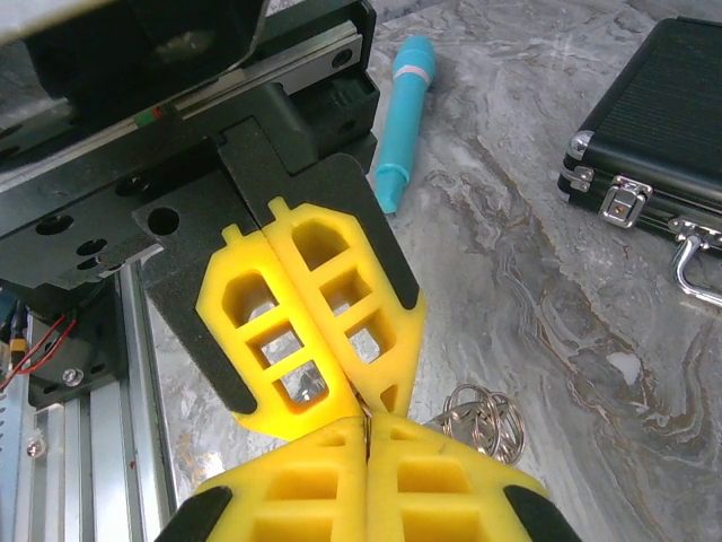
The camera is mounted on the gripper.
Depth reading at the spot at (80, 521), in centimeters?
The depth is 27.2 cm.
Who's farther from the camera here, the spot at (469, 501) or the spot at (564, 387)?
It's the spot at (564, 387).
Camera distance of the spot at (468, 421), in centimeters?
Close to 27.0 cm.
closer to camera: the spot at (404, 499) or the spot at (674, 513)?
That's the spot at (404, 499).
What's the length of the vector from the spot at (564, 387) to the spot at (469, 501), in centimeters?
Roughly 24.9 cm in a straight line.
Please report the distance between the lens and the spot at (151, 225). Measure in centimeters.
Its depth is about 9.2 cm.
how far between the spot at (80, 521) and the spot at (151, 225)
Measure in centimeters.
Just about 27.8 cm.
